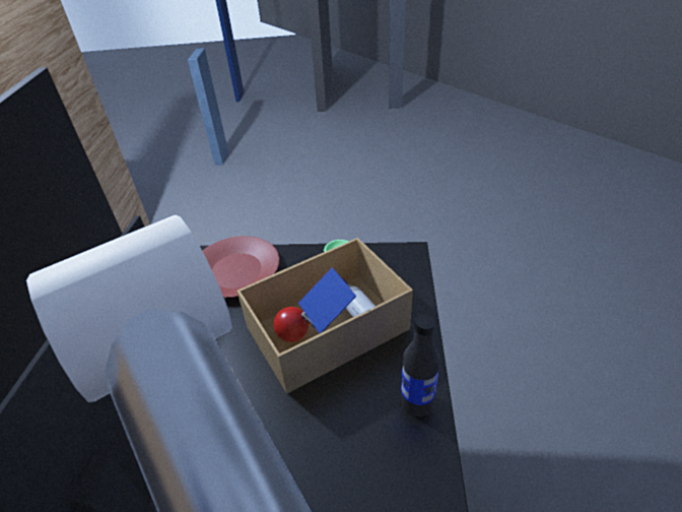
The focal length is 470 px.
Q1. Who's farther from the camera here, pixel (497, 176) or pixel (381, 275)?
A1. Pixel (497, 176).

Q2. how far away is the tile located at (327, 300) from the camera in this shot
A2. Roughly 95.9cm.

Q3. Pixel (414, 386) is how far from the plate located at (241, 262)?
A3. Roughly 59.0cm.

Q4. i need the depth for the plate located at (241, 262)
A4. Roughly 122.2cm.

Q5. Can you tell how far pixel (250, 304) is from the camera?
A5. Roughly 101.8cm.

